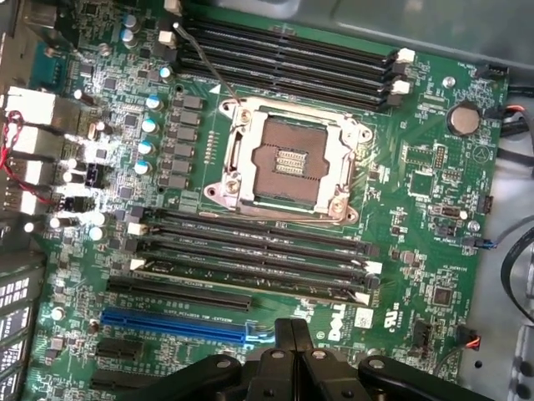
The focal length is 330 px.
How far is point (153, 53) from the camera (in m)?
0.21
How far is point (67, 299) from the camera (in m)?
0.21
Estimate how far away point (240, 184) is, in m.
0.21
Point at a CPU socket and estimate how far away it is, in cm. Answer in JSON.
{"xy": [288, 169], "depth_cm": 21.9}
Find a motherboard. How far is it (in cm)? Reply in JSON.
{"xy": [312, 185], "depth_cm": 21.8}
